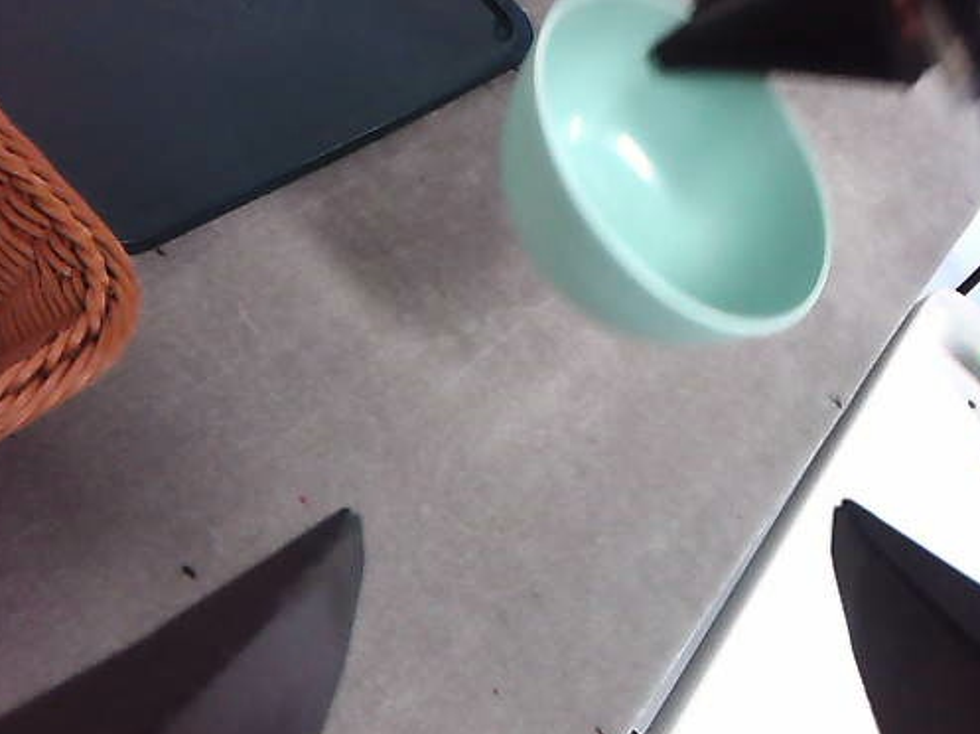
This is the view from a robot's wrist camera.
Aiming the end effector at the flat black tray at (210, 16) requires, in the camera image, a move up.
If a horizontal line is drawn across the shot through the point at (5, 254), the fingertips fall below it.
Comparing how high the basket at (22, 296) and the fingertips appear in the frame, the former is higher.
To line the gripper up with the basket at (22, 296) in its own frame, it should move 17.9 centimeters to the left and 2.1 centimeters down.
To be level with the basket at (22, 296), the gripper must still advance 15.7 centimeters.
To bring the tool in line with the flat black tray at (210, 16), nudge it left.
